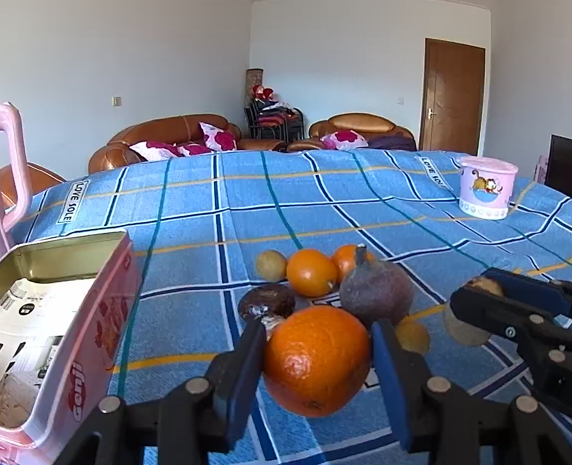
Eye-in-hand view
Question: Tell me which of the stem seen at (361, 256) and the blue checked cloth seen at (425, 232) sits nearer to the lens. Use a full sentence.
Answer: Of the stem seen at (361, 256) and the blue checked cloth seen at (425, 232), the one in front from the camera's view is the stem.

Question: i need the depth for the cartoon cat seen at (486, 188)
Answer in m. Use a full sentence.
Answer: The camera is separated from the cartoon cat seen at (486, 188) by 0.37m.

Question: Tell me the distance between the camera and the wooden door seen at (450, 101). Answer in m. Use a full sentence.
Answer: The distance between the lens and the wooden door seen at (450, 101) is 3.52m.

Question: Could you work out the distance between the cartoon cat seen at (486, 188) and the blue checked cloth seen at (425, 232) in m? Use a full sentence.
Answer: The distance of the cartoon cat seen at (486, 188) from the blue checked cloth seen at (425, 232) is about 0.15m.

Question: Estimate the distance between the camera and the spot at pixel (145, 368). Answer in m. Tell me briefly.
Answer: The depth at the spot at pixel (145, 368) is 0.16m.

